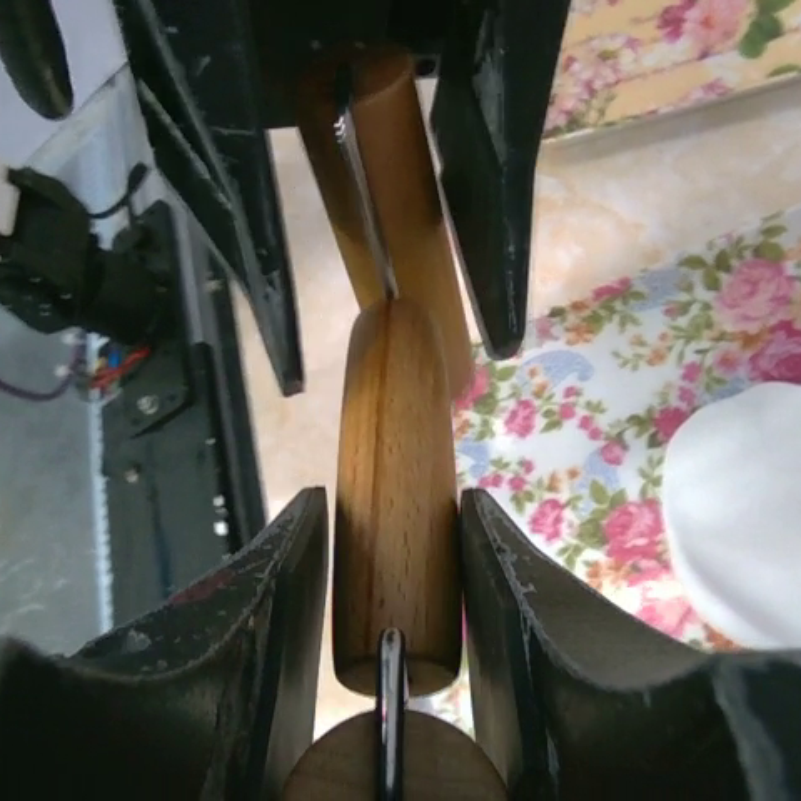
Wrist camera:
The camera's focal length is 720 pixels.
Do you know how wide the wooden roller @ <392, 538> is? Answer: Approximately 2.3 centimetres.
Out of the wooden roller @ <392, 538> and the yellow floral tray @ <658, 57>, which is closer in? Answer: Closer: the wooden roller
